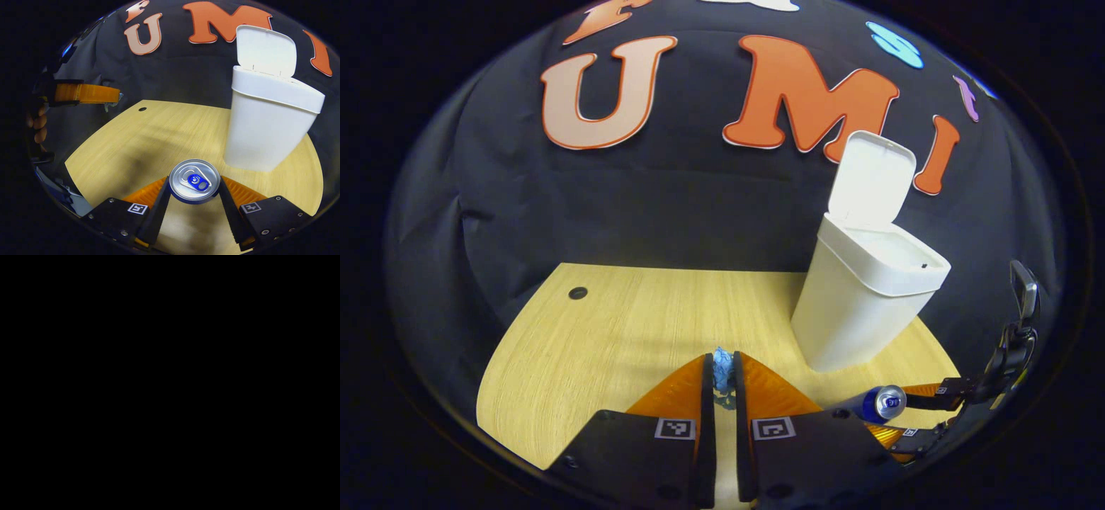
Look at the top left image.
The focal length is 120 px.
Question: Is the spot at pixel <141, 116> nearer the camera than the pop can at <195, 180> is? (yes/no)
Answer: no

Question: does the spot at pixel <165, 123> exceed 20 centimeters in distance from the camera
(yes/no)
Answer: yes

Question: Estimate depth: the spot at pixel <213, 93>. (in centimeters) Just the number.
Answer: 50.1

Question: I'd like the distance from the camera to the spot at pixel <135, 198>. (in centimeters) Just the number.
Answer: 8.8

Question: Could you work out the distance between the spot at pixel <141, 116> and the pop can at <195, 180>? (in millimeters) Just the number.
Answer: 526

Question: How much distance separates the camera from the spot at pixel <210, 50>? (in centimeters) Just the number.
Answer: 33.0

